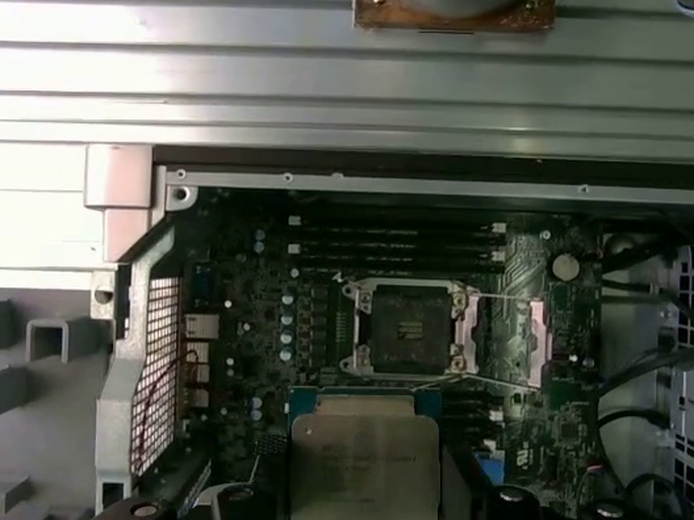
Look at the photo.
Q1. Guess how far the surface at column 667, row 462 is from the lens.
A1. 16.1 in

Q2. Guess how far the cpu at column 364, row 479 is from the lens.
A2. 5.9 in

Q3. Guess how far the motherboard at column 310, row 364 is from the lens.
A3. 15.1 in

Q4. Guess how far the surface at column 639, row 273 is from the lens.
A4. 16.2 in

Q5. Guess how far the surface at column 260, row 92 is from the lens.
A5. 16.2 in

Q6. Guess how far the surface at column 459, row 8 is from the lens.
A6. 15.3 in

